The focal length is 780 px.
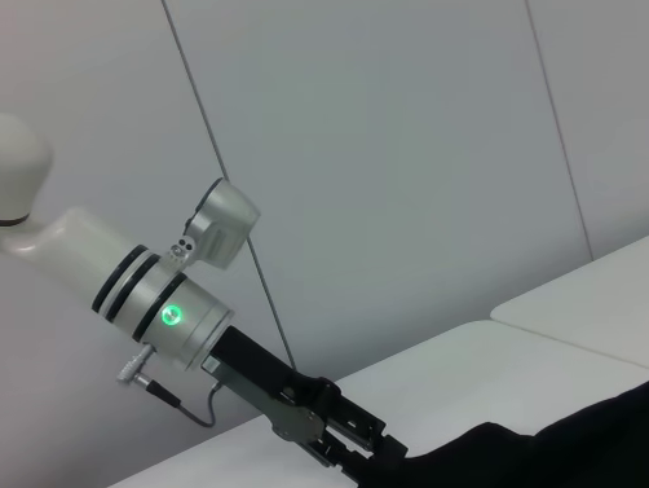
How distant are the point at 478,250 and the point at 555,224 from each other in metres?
0.10

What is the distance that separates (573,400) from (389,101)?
38.3 cm

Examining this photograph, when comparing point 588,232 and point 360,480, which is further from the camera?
point 588,232

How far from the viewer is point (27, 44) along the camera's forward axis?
2.426 feet

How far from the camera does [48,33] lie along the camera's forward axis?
2.438ft

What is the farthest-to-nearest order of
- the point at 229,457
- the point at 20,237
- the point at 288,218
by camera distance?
the point at 288,218, the point at 229,457, the point at 20,237

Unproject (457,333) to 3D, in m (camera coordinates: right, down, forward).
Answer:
(0.139, 0.093, 0.823)

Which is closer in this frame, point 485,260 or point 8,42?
point 8,42

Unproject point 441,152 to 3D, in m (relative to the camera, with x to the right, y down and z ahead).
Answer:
(0.130, -0.102, 0.873)

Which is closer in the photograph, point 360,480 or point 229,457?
point 360,480

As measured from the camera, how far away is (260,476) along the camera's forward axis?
25.67 inches

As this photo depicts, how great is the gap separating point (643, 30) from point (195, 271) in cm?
58.3

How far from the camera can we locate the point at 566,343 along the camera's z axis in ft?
2.35

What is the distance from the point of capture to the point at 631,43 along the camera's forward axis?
91.9 centimetres

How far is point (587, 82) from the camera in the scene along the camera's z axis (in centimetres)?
91.1

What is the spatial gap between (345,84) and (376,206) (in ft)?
0.45

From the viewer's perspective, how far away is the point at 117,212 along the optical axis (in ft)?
2.57

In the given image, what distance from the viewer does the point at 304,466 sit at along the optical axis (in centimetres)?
64.5

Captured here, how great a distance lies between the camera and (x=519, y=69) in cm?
88.5

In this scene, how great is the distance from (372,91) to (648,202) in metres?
0.38

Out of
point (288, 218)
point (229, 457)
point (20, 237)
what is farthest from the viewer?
point (288, 218)

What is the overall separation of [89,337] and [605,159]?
24.24 inches

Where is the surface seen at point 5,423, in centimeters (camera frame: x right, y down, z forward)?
(-31.5, 17.7, 77.6)
